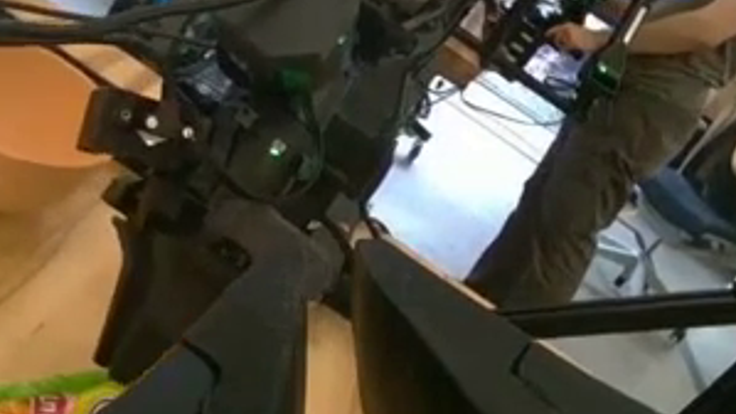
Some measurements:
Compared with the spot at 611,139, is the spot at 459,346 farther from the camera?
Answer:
No.
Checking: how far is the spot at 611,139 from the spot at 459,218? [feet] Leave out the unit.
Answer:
4.6
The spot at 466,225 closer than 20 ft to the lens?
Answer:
Yes.
